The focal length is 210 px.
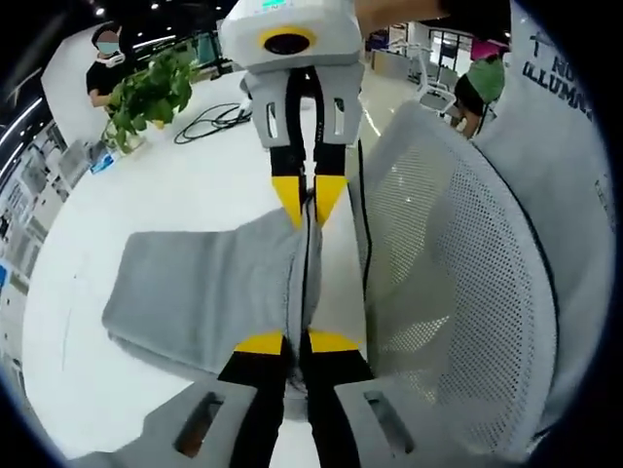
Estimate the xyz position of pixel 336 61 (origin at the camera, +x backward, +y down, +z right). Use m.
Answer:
(-0.098, -0.115, 0.021)

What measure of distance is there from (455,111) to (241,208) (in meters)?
2.20

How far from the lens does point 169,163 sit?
0.42m

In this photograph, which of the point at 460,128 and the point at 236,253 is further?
the point at 460,128

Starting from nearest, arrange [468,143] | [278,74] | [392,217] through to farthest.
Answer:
[278,74]
[468,143]
[392,217]

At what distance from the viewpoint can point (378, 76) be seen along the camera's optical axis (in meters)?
3.50

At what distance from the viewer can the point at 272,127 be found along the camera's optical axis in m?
0.14

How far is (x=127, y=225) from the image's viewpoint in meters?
0.31

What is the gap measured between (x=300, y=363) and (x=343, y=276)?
6.33 inches

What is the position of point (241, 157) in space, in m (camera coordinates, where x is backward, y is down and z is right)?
(-0.396, -0.167, -0.129)

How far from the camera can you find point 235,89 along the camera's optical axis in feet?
2.54

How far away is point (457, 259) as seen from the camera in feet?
0.53

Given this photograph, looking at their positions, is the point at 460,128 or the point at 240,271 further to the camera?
the point at 460,128

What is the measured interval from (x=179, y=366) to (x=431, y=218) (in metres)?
0.34

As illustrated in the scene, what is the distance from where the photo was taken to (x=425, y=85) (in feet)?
4.15

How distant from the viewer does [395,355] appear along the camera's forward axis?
7.03 inches

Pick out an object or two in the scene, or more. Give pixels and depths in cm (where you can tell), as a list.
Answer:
- white table (195, 185): 35.5 cm
- potted plant (146, 97)
- black cable (209, 122)
- grey towel (204, 292): 21.9 cm

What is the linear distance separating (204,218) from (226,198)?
5.1cm
